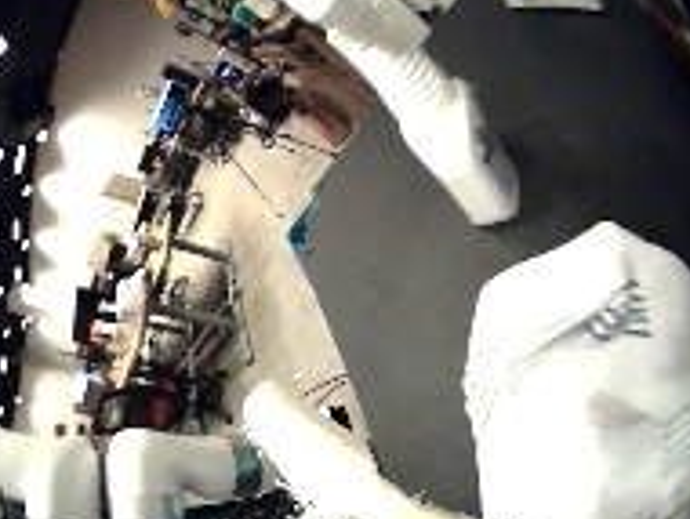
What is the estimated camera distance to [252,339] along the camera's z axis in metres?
1.927

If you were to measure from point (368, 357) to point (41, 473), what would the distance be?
16.79 inches

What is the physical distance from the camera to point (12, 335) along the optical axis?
11.167 ft

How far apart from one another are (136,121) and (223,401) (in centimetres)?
540.7

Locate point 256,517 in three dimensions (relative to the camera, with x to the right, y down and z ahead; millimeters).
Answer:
(-163, 622, 478)

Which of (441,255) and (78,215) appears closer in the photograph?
(441,255)

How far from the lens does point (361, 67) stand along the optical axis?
0.173 metres

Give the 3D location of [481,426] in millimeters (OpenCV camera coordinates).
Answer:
(129, 141, 217)

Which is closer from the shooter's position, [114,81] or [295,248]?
[295,248]

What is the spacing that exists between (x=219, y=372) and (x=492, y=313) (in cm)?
234.4

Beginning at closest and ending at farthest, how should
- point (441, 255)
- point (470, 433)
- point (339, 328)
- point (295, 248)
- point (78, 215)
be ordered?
point (470, 433) < point (441, 255) < point (339, 328) < point (295, 248) < point (78, 215)

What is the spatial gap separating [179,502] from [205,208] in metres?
4.196

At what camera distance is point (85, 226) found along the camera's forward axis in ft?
14.576

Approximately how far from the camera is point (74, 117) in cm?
336.7

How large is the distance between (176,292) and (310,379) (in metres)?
3.207

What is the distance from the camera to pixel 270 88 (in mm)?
2775

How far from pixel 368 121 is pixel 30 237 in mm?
8125

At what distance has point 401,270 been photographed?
0.356 metres

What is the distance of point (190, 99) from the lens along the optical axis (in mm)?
3708

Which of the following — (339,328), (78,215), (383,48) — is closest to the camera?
(383,48)

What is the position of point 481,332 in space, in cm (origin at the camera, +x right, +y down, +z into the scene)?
(12.8, 6.3, 24.8)

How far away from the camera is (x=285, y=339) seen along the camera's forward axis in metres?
1.684

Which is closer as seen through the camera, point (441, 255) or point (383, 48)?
point (383, 48)
